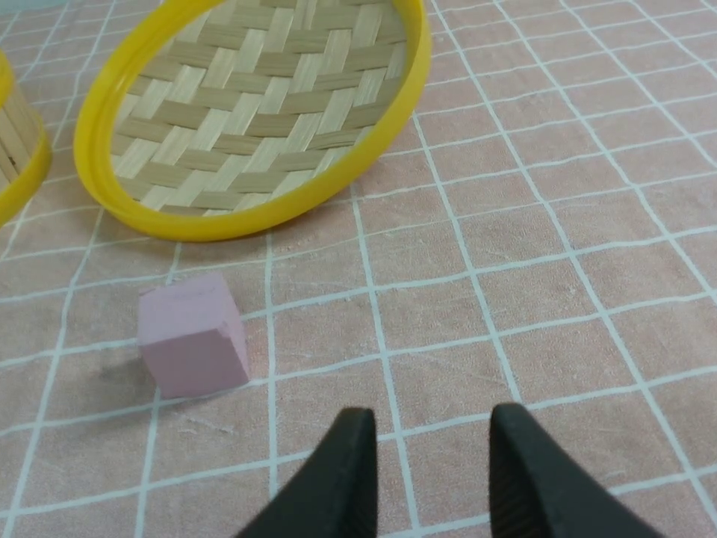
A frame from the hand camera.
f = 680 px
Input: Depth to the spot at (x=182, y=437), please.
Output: 274 mm
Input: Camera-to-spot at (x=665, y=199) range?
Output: 337 mm
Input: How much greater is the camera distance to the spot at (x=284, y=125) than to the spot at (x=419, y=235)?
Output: 64 mm
